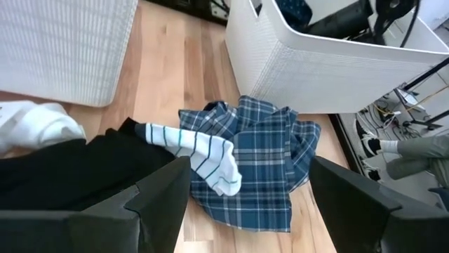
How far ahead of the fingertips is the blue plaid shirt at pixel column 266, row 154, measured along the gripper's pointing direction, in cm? About 19.5 cm
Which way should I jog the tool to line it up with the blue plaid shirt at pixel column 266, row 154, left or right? Right
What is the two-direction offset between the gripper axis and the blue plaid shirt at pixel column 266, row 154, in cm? Right: 4.7 cm, down: 9.6 cm
